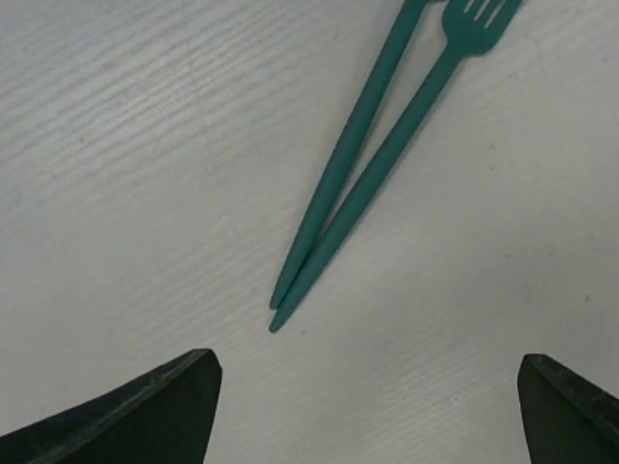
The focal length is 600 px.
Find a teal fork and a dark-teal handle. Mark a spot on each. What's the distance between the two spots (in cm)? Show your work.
Teal fork: at (478, 14), depth ≈ 21.8 cm
Dark-teal handle: at (384, 163), depth ≈ 22.4 cm
Gap across the image ≈ 6.4 cm
Depth gap = 22.4 - 21.8 = 0.6 cm
Total distance = sqrt(gap across the image^2 + depth gap^2) = sqrt(6.4^2 + 0.6^2) = 6.4 cm
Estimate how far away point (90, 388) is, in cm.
24.2
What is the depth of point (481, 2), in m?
0.215
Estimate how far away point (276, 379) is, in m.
0.247
